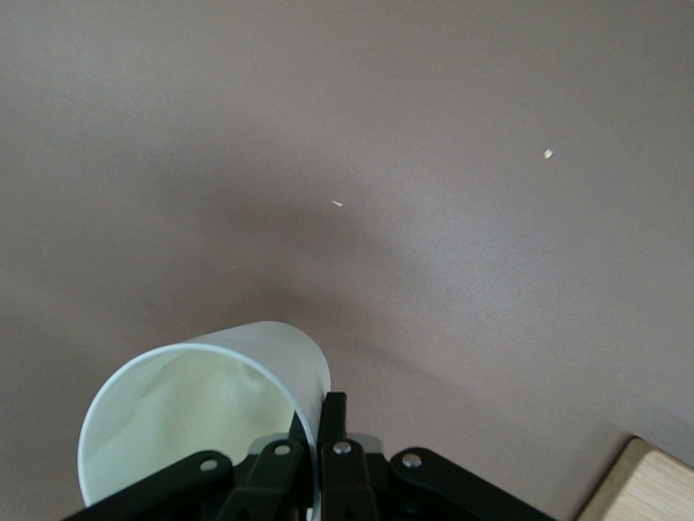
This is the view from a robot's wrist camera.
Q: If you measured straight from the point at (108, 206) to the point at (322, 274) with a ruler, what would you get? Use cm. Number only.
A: 13.5
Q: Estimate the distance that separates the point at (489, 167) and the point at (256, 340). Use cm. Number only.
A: 17.1
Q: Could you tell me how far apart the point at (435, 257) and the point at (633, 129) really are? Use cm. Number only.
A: 13.6
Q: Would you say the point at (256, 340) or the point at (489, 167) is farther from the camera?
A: point at (489, 167)
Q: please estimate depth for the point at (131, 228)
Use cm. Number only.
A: 25.2
